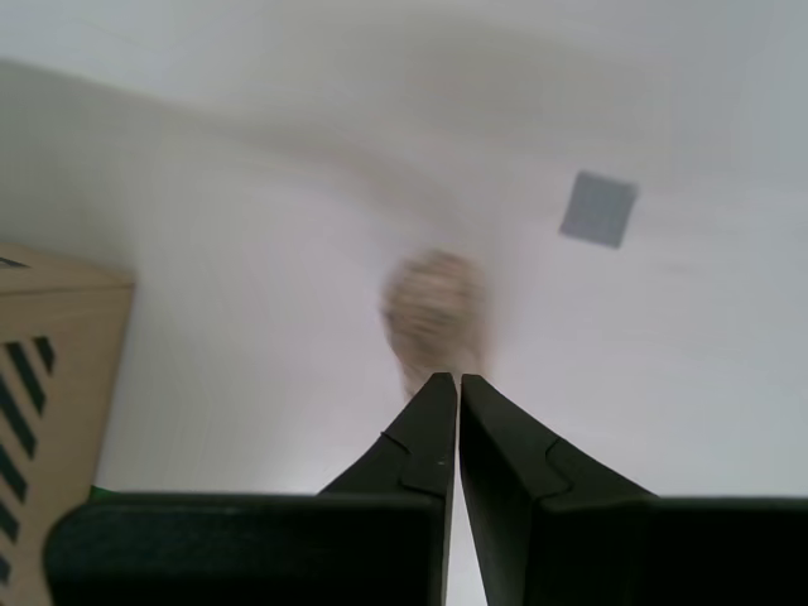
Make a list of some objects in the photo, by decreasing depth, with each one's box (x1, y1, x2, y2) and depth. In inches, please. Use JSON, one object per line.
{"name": "brown fuzzy object", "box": [383, 250, 485, 398], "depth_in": 7.9}
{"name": "gray square", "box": [561, 172, 638, 249], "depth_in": 7.6}
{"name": "cardboard box", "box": [0, 244, 133, 606], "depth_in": 6.6}

